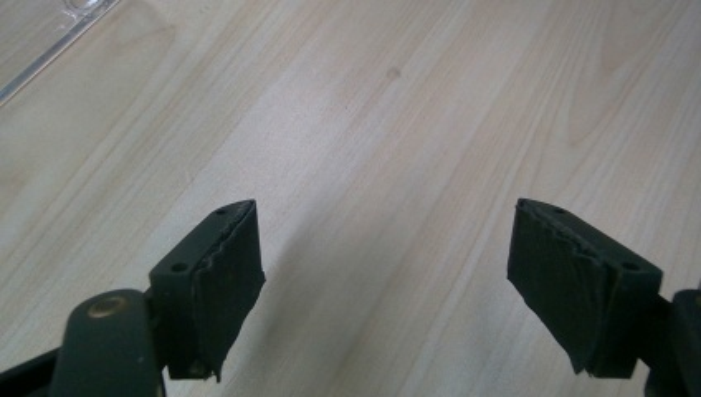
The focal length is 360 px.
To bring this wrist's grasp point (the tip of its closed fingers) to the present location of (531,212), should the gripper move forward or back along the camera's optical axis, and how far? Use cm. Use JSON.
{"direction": "back", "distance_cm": 2.6}

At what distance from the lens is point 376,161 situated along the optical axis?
145mm

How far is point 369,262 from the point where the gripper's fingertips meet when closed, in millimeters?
28

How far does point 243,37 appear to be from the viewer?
151 millimetres

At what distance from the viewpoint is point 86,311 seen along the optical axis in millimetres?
61

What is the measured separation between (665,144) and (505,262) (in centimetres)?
9.6

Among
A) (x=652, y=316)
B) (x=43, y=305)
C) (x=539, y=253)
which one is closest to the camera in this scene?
(x=652, y=316)

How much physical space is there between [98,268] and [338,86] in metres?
0.113

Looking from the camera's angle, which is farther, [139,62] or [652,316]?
[139,62]

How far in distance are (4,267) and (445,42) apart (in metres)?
0.191

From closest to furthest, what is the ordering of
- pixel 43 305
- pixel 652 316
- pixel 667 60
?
1. pixel 652 316
2. pixel 43 305
3. pixel 667 60

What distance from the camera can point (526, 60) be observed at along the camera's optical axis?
0.531ft

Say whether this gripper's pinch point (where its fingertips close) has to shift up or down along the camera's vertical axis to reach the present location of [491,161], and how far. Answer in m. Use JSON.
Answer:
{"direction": "up", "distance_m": 0.023}

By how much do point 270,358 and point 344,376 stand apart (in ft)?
0.088

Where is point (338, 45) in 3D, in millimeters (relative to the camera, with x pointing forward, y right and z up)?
(155, -6, 66)

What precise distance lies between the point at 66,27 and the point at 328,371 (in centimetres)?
16.9

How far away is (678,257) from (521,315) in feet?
0.242

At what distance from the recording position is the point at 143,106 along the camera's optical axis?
140 mm

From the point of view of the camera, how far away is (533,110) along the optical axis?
0.156m

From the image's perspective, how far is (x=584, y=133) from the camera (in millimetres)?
156

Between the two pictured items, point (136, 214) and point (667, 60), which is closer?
point (136, 214)

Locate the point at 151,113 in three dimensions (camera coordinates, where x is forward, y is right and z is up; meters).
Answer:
(0.140, -0.079, 0.034)

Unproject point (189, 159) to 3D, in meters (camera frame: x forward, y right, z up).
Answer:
(0.138, -0.062, 0.015)

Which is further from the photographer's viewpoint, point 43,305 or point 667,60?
point 667,60

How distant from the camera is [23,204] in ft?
0.422

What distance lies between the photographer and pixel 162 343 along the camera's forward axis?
0.065m

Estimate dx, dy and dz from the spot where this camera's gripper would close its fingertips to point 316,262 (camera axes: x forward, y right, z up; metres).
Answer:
(0.020, -0.022, -0.016)
